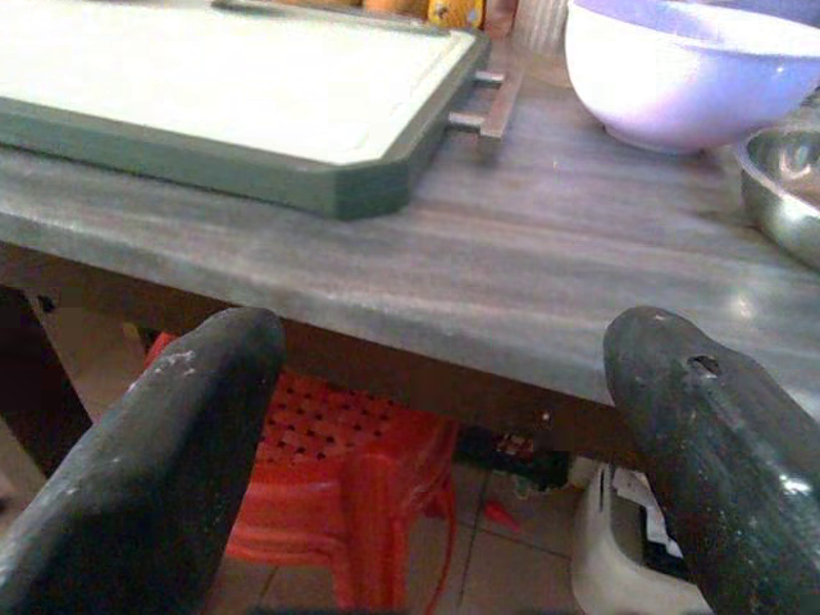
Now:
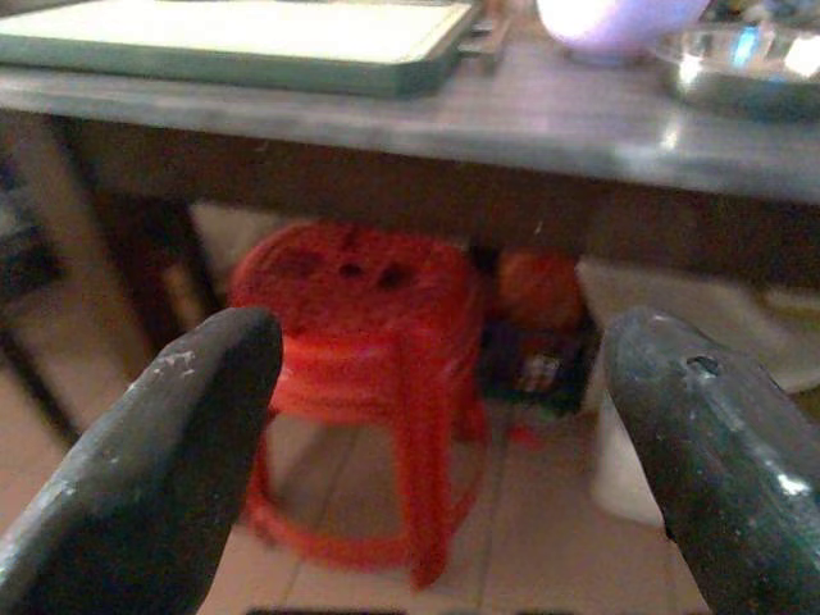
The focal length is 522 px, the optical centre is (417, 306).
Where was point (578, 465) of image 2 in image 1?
[558, 552]
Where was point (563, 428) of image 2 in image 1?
[544, 504]
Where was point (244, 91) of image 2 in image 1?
[96, 182]
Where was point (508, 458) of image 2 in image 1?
[480, 537]
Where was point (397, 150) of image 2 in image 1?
[324, 326]
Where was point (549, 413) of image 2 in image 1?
[530, 484]
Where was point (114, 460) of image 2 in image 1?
on the gripper
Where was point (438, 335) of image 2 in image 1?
[401, 457]
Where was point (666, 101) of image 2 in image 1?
[756, 242]
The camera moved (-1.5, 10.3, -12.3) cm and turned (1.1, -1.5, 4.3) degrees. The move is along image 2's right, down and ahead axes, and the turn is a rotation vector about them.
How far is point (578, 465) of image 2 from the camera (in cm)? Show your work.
Same point in image 1: (558, 552)
Lens distortion: small
Corrected for the turn = (558, 552) rotated by (-1.1, 1.5, -4.3) degrees = (593, 554)
Disparity in y = 554 − 465 = 89 px
Pixels from centre = 554 − 306 = 248 px
Depth = (focal length × move down − pixels from centre × move ahead) / disparity = (522 × 10.3 − 248 × (-12.3)) / 89 = (5376.6 − (-3050.4)) / 89 = 8427 / 89 = 94.7 cm
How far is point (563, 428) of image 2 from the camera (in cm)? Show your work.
Same point in image 1: (544, 504)
Lens distortion: small
Corrected for the turn = (544, 504) rotated by (-1.1, 1.5, -4.3) degrees = (575, 506)
Disparity in y = 506 − 428 = 78 px
Pixels from centre = 506 − 306 = 200 px
Depth = (focal length × move down − pixels from centre × move ahead) / disparity = (522 × 10.3 − 200 × (-12.3)) / 78 = (5376.6 − (-2460)) / 78 = 7836.6 / 78 = 100.5 cm
